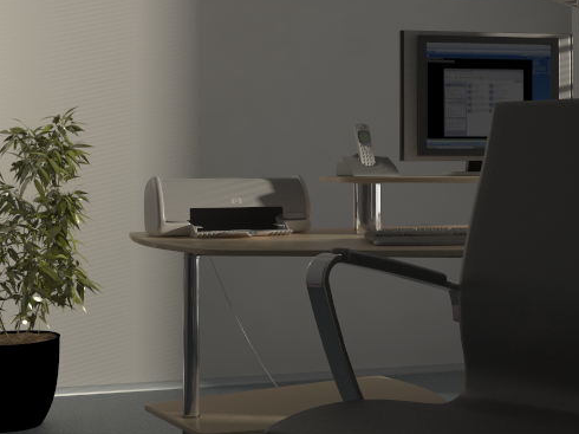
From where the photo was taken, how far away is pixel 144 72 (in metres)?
4.41

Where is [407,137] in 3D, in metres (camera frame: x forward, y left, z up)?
(2.97, -0.33, 0.23)

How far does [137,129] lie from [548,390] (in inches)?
114

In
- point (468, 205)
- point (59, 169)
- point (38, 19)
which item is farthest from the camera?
point (468, 205)

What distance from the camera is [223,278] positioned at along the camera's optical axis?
4.50 meters

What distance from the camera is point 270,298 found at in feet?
14.9

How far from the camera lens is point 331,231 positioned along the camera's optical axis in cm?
303

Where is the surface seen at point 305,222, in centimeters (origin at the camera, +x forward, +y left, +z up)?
(295, -5, -2)

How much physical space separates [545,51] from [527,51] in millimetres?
54

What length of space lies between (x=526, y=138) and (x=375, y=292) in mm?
2746

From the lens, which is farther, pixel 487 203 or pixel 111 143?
pixel 111 143

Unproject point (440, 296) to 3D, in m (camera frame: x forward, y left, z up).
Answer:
(4.67, -0.67, -0.35)

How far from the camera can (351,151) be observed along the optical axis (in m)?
4.57

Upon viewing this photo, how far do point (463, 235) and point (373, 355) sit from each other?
2.18m

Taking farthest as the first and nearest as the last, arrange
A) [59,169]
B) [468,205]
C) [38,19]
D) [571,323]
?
[468,205] → [38,19] → [59,169] → [571,323]

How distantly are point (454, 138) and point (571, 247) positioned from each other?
4.02ft

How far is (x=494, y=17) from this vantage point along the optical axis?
15.3 feet

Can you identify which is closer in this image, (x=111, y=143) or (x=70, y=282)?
(x=70, y=282)

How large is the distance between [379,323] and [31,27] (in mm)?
1913

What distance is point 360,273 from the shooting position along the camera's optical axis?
460 centimetres

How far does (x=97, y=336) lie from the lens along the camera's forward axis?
4431mm

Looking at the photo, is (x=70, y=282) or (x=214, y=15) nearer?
(x=70, y=282)

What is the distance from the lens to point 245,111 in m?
4.49
